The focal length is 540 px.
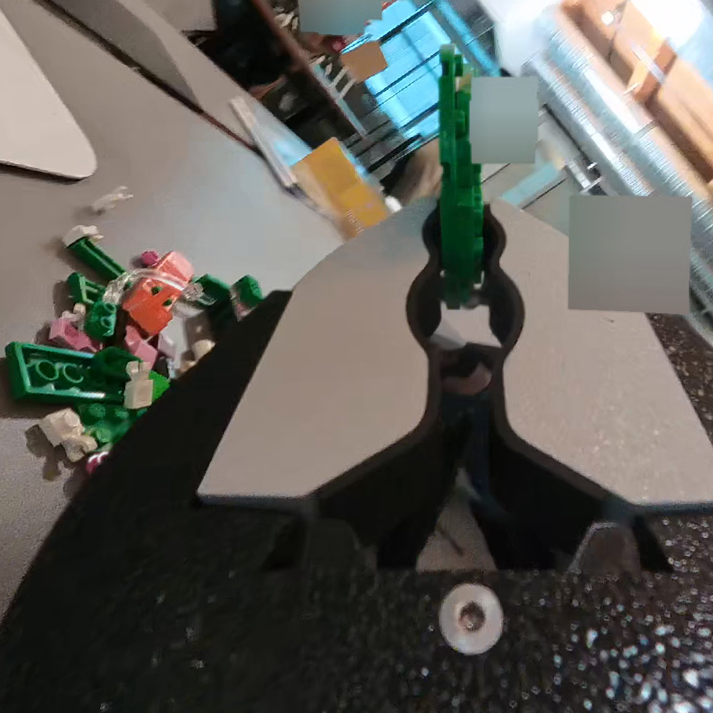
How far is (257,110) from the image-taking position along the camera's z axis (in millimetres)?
733

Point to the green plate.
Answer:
(458, 177)

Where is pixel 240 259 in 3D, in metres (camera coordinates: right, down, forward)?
(-0.071, -0.065, 0.360)

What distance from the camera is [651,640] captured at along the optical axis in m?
0.050

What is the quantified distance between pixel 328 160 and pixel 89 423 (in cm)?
68.7

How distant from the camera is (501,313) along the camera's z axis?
0.101m

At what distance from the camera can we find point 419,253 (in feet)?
0.335

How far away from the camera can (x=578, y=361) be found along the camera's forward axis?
7.9cm

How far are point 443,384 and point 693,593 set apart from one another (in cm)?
27.6

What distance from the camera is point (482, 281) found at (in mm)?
120

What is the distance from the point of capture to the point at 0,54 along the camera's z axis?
0.241 meters

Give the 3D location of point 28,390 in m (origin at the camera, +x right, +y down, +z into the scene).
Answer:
(-0.080, 0.005, 0.162)

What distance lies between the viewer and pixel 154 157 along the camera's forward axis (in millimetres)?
331
